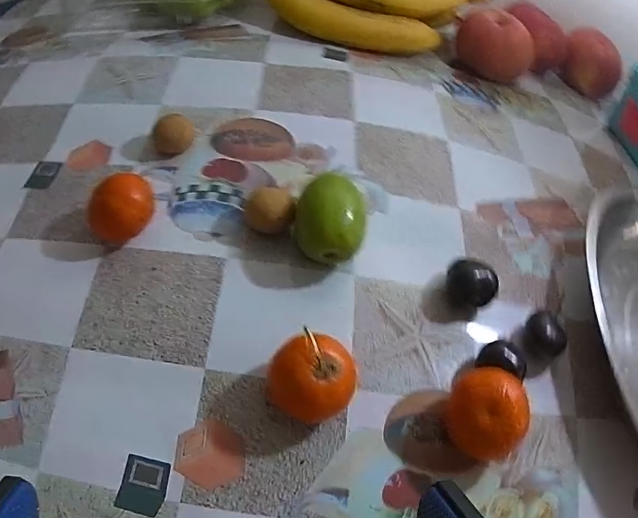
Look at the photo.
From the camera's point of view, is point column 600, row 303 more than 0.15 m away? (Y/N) Y
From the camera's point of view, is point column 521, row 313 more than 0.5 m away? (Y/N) N
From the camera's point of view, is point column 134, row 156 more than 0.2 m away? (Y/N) Y
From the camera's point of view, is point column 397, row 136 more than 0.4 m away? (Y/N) N
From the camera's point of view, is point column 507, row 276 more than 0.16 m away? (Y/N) Y
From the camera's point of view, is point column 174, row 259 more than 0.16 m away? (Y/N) Y
